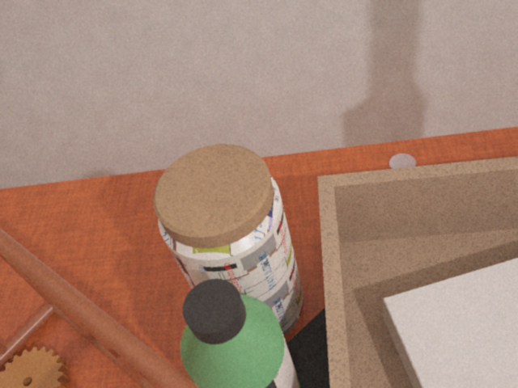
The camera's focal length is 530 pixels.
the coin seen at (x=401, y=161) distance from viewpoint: 47.2 centimeters
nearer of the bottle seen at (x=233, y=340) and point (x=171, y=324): the bottle seen at (x=233, y=340)
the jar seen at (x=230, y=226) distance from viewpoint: 28.0 centimeters
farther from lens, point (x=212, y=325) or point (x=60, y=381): point (x=60, y=381)
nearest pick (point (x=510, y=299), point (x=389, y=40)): point (x=510, y=299)
